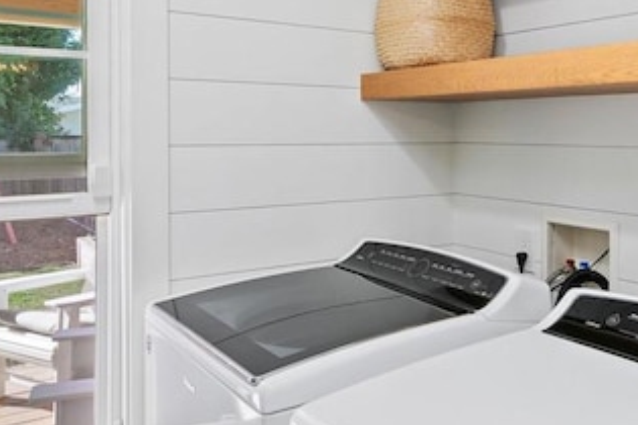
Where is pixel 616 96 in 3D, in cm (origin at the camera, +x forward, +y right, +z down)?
(171, 78, -30)

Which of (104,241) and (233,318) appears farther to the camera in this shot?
(104,241)

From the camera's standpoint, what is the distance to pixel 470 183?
225cm

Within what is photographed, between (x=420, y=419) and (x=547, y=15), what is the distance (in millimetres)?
1344

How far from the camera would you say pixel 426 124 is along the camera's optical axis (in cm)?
225

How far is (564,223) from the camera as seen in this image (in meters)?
1.89

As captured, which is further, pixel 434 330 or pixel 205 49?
pixel 205 49

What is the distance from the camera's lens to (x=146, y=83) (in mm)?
1825

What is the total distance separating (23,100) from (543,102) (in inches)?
53.5

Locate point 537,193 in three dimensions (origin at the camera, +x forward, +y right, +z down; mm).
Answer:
(1972, 638, -54)

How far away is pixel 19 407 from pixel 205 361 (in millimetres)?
736

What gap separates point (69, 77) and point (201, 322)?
2.43ft

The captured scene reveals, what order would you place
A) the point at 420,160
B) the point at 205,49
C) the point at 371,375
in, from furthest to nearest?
the point at 420,160, the point at 205,49, the point at 371,375

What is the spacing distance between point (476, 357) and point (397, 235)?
1.08 metres

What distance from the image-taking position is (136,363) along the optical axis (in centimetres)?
189

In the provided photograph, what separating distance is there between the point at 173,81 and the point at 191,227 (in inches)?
15.1

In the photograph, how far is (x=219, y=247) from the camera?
197cm

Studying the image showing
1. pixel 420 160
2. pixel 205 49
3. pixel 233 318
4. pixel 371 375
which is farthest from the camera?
pixel 420 160

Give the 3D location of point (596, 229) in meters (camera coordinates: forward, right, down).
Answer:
(1.82, 0.75, 0.05)

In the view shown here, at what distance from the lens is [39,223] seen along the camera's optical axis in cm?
187

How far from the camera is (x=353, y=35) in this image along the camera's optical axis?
211 cm

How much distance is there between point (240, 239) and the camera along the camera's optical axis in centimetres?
199

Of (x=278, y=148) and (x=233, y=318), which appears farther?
(x=278, y=148)
